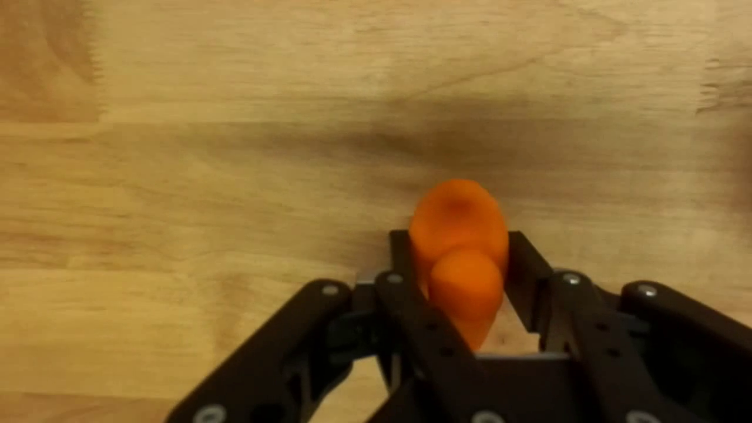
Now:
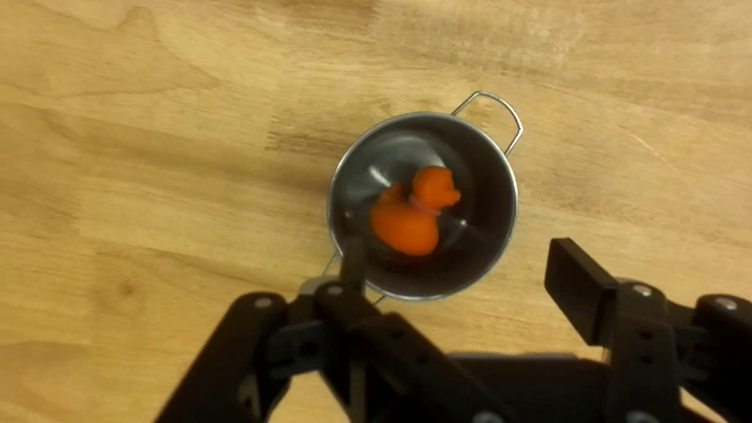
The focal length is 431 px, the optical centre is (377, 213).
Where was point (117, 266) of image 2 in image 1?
hidden
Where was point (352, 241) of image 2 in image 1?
on the gripper
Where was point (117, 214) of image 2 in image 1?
hidden
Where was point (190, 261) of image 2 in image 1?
hidden
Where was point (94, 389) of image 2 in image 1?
out of view
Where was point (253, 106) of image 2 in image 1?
[678, 51]
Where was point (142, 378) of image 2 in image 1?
out of view
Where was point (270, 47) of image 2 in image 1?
out of view
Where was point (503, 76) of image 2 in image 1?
out of view
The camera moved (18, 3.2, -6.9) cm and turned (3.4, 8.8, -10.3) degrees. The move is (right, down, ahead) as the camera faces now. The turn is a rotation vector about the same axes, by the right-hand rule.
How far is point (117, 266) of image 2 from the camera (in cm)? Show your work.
In image 1: hidden, so can't triangulate
Depth ≈ 28.4 cm
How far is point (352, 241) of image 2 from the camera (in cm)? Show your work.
In image 1: it moves with the camera, so can't triangulate
Depth ≈ 15.2 cm
